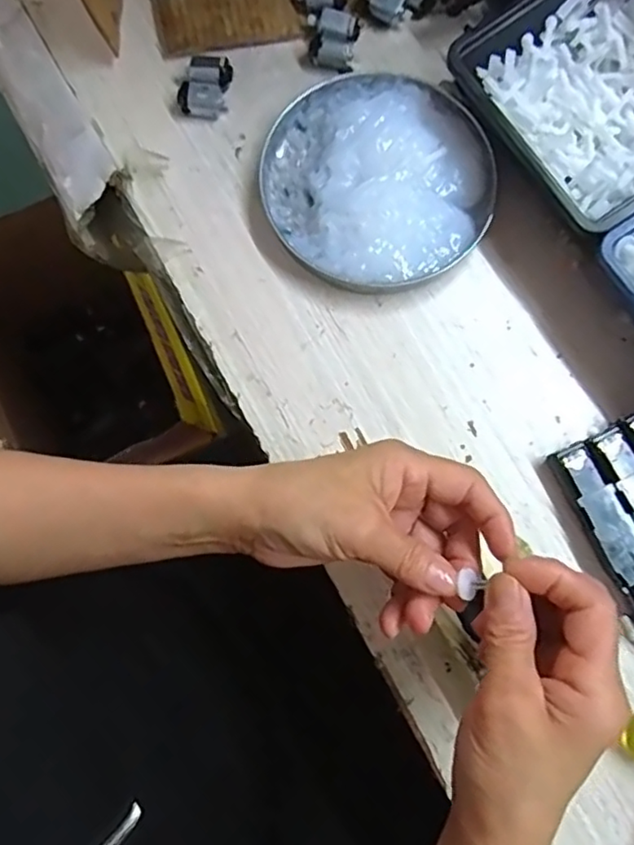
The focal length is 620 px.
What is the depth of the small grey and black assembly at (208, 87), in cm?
40.5
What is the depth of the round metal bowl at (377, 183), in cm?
38.6
